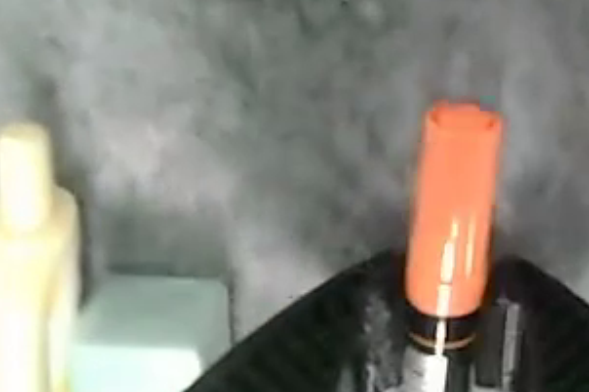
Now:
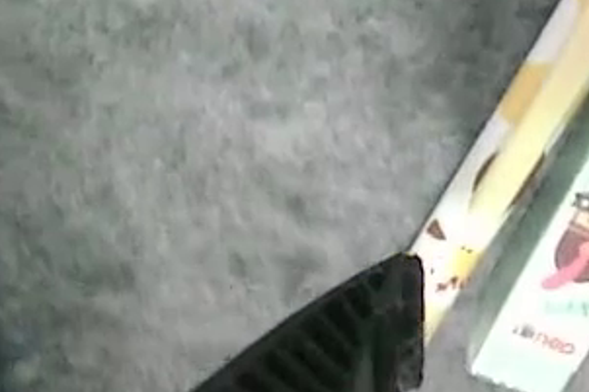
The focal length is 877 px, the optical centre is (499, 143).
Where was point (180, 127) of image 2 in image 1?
out of view
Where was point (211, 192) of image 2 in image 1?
out of view
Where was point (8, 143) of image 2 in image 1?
out of view
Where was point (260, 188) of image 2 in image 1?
out of view
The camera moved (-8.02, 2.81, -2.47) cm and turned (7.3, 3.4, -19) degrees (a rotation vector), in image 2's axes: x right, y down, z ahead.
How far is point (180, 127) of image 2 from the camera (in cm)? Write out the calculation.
Match in image 1: out of view, so can't triangulate
Depth ≈ 14.4 cm
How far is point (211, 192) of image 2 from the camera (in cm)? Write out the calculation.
Match in image 1: out of view, so can't triangulate
Depth ≈ 14.7 cm
